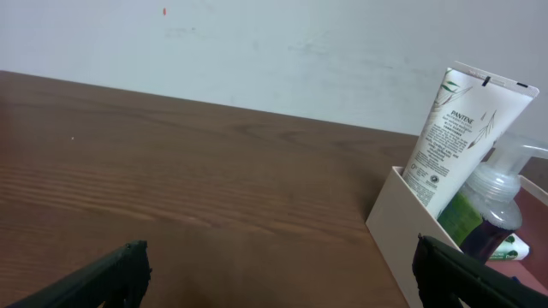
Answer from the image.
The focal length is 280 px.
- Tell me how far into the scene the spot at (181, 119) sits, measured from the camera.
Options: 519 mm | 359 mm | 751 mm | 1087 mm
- 519 mm
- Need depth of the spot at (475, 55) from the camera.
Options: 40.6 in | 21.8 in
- 21.8 in
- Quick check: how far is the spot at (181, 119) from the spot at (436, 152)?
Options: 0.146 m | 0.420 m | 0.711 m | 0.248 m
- 0.420 m
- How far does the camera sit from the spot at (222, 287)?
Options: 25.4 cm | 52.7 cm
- 25.4 cm
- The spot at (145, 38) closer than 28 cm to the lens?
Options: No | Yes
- No
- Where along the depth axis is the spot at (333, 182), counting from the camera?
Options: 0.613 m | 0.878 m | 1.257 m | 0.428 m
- 0.428 m
